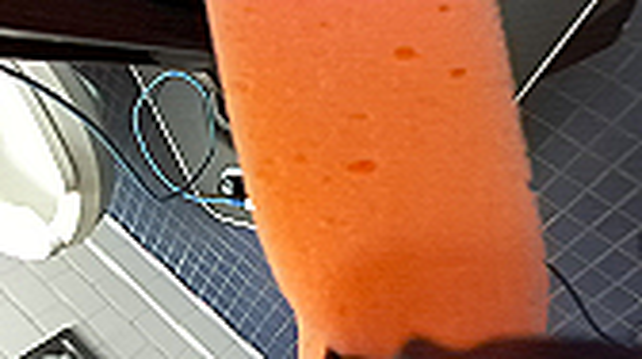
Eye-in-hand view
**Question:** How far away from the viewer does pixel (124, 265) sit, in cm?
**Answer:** 107.5 centimetres

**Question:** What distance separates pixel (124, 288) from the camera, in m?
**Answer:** 1.024 metres

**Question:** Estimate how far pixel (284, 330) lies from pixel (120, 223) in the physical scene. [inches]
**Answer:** 26.1 inches

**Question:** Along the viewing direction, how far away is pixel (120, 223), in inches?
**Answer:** 44.7 inches

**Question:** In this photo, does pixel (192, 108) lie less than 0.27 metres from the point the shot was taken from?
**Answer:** No

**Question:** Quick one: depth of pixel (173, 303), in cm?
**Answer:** 105.5 centimetres

